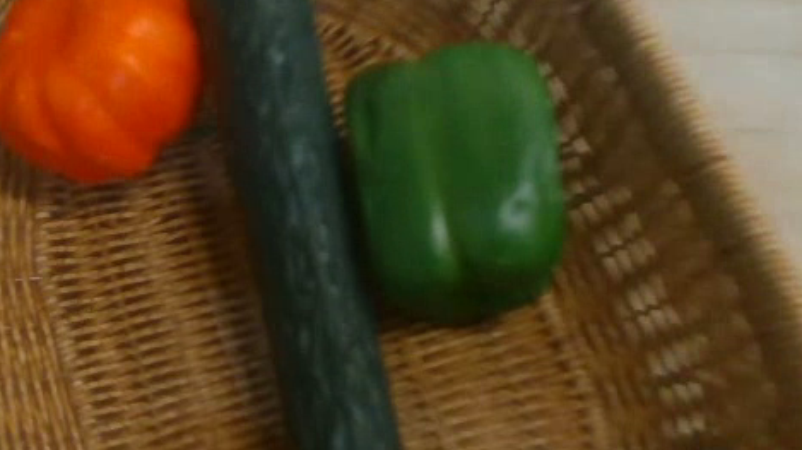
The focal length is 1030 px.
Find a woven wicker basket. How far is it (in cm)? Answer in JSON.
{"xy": [58, 339], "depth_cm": 36.8}
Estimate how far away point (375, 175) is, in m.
0.32
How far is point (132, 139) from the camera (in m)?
0.35
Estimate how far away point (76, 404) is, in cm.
35.8
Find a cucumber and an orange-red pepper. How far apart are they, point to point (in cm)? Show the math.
Cucumber: at (255, 11), depth ≈ 32.6 cm
Orange-red pepper: at (96, 59), depth ≈ 33.6 cm
Gap in the image plane ≈ 5.3 cm
Depth gap = 33.6 - 32.6 = 1.0 cm
Straight-line distance = sqrt(gap in the image plane^2 + depth gap^2) = sqrt(5.3^2 + 1.0^2) = 5.4 cm
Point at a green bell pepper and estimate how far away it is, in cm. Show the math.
Location: (454, 130)
Opposite edges: (441, 51), (479, 318)
Apparent span = sqrt((479 - 441)^2 + (318 - 51)^2) = 270 px
Physical span ≈ 8.6 cm
Distance from the camera = focal length * physical span / apparent span = 1030 * 8.6 / 270 = 32.8 cm
